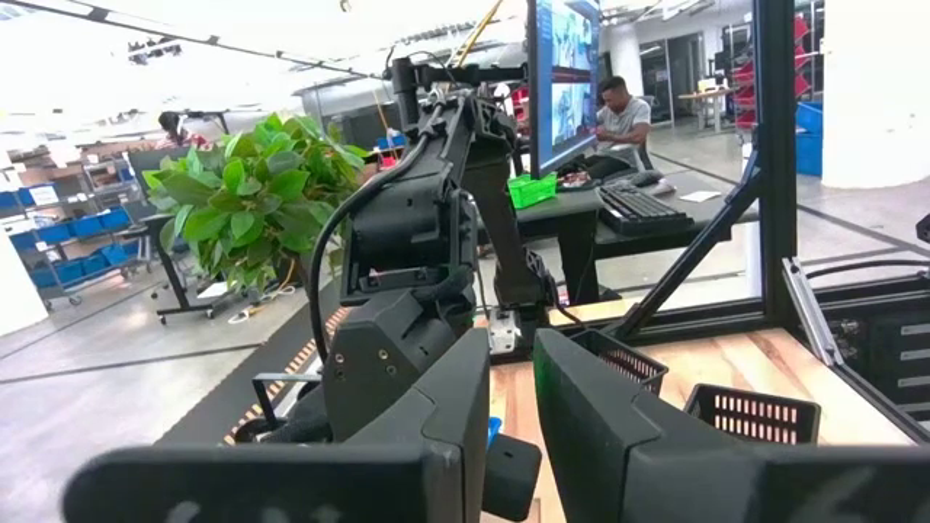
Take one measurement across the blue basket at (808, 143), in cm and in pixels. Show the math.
Actual size ≈ 37.1 cm
Edges: (809, 134), (809, 175)
Apparent size = 175 - 134 = 41 px
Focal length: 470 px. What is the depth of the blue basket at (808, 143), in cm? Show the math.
Depth = focal length · actual size / apparent size = 470 · 37.1 / 41 = 425.3 cm
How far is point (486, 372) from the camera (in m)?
0.086
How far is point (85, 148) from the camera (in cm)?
493.9
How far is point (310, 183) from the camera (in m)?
0.508
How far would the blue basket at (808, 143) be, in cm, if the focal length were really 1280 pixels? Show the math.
Depth = focal length · actual size / apparent size = 1280 · 37.1 / 41 = 1158.2 cm
